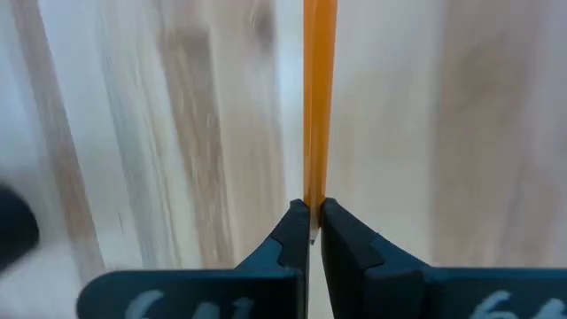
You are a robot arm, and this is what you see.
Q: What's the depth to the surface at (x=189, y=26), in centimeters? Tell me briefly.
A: The surface at (x=189, y=26) is at a depth of 17.9 centimeters.
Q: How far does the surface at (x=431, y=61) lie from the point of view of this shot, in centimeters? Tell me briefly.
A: The surface at (x=431, y=61) sits 15.2 centimeters from the camera.
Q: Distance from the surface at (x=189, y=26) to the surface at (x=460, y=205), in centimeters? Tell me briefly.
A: Measured in 3D, the distance from the surface at (x=460, y=205) to the surface at (x=189, y=26) is 19.7 centimeters.
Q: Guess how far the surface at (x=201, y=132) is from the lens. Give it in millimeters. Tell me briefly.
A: The camera sees the surface at (x=201, y=132) at a depth of 197 millimeters.
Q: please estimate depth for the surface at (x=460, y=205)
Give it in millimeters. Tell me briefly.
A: Relative to the camera, the surface at (x=460, y=205) sits at a depth of 167 millimeters.
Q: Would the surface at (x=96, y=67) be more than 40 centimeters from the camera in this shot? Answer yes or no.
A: no
